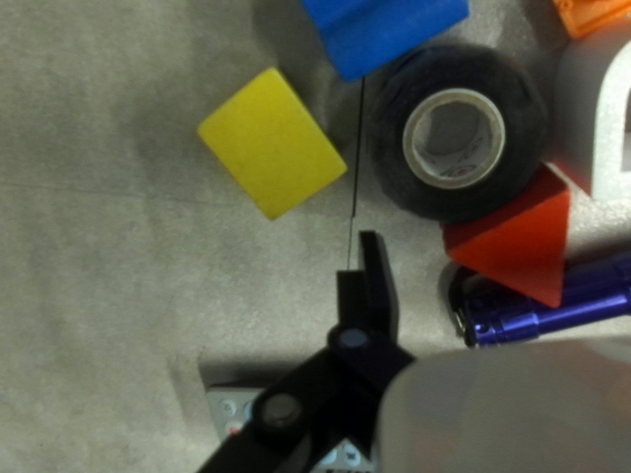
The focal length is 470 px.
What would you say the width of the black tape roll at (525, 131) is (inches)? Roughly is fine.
2
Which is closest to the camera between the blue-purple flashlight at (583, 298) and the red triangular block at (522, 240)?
red triangular block
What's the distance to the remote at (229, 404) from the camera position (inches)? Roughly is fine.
9
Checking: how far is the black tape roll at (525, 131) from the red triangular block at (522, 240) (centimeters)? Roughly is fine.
3
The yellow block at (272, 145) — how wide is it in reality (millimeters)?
34
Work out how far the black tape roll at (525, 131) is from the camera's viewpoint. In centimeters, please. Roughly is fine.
14
